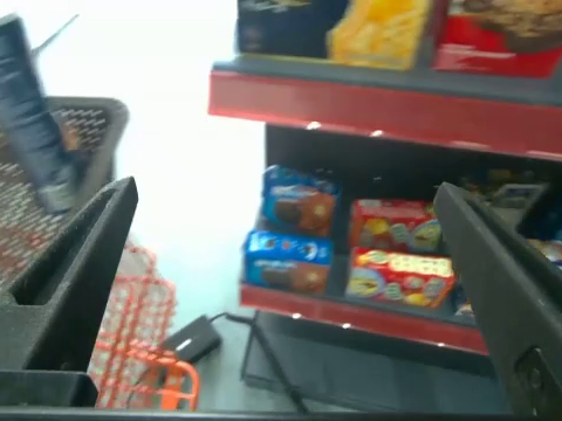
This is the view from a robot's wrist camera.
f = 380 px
Operator: What's the camera's distance to the dark blue can at x=15, y=99?
A) 12 inches
B) 6 inches
Robot: A
Operator: What's the camera's distance to the spot at x=247, y=71?
A) 13 inches
B) 8 inches
Robot: A
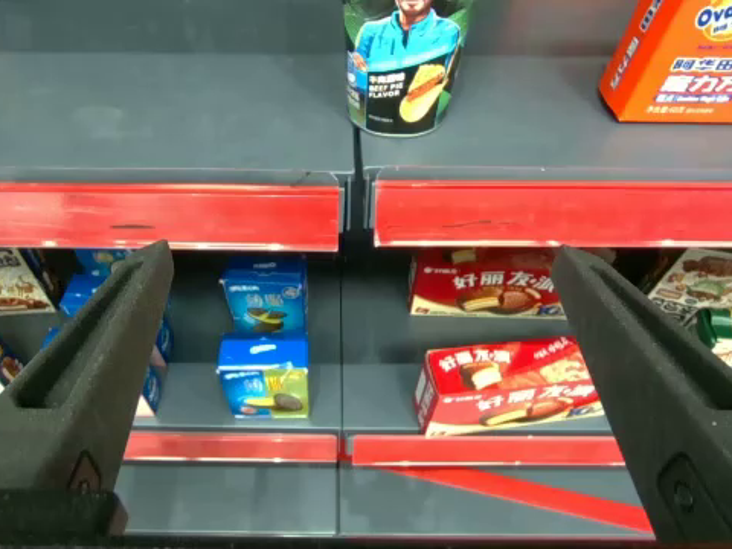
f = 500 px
Operator: What's the camera's distance to the green can at x=407, y=69?
A) 11 inches
B) 22 inches
Robot: A
Operator: What's the camera's distance to the spot at x=145, y=206?
A) 21 inches
B) 40 inches
C) 6 inches
D) 11 inches
Robot: D
